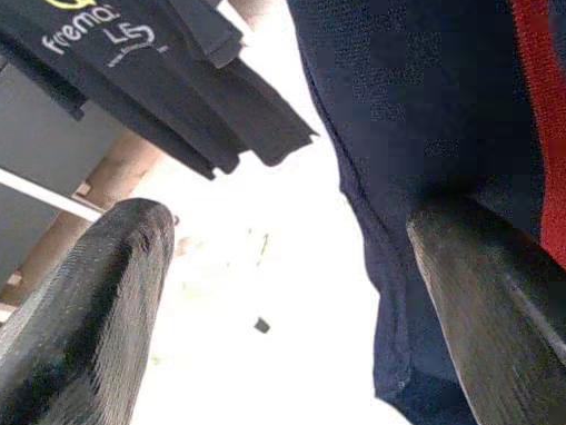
[request] Say which is nearer to the lens: the spot at pixel column 293, row 385 or the spot at pixel column 69, row 313.
[1] the spot at pixel column 69, row 313 [2] the spot at pixel column 293, row 385
[reply] 1
[request] depth from camera for the spot at pixel column 107, row 325
[1] 62 mm [2] 102 mm
[reply] 1
[request] What's the 3D distance the spot at pixel column 425, row 70 to the spot at pixel column 293, row 385?
[1] 1238 mm [2] 831 mm
[reply] 2
[request] Tell me the distance from the viewpoint to the spot at pixel column 443, row 59.
[1] 109 mm [2] 77 mm
[reply] 2
[request] please estimate depth for the spot at pixel column 331, row 22
[1] 78 mm [2] 168 mm
[reply] 1
[request] What depth does the camera see the spot at pixel column 425, row 70 at?
[1] 79 mm [2] 124 mm
[reply] 1
